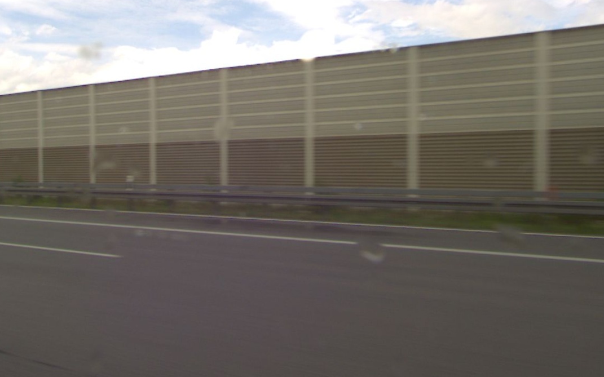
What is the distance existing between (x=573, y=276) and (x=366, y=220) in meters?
9.22

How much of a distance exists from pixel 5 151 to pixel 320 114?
19520mm

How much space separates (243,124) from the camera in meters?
23.4

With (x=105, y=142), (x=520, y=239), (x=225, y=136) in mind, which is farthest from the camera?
(x=105, y=142)

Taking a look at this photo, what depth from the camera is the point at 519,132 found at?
18988 mm

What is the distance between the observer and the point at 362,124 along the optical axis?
2130 cm

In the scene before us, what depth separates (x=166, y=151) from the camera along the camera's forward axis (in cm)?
2501

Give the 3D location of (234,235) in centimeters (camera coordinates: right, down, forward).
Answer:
(-159, 105, 1278)

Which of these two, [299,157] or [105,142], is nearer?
[299,157]

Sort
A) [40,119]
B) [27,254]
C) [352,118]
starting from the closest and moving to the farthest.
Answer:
[27,254]
[352,118]
[40,119]

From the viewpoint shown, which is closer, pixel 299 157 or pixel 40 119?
pixel 299 157

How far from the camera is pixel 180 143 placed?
24613 mm

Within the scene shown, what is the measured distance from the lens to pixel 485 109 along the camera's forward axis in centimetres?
1954

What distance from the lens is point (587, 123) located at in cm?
1841

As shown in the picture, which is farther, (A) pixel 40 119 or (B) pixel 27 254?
(A) pixel 40 119

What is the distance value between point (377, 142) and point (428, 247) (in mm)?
9790

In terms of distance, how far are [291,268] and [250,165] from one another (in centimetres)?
1481

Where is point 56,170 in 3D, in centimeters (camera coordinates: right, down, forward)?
(-1318, -89, 2825)

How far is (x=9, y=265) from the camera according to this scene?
27.2 ft

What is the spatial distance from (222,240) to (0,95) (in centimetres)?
2497

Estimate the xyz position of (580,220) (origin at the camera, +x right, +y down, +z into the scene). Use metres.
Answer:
(7.77, 0.84, 17.02)

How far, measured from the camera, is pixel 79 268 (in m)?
8.19

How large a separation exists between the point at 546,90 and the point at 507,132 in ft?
5.47
